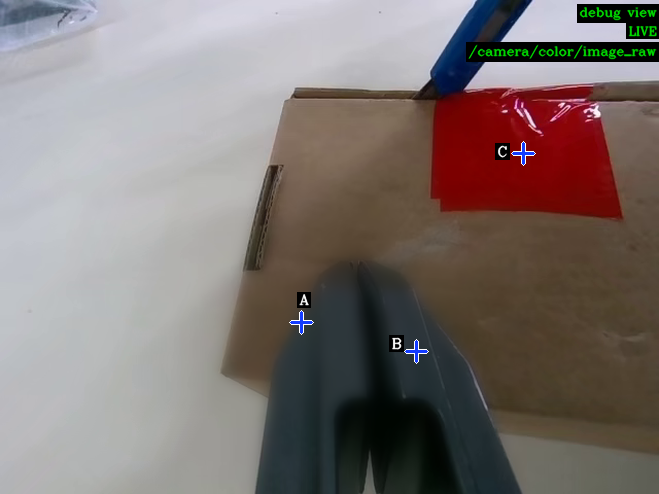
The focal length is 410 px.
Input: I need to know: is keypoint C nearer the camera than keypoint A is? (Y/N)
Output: N
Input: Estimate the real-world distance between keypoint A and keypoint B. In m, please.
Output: 0.020 m
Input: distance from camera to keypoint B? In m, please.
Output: 0.063 m
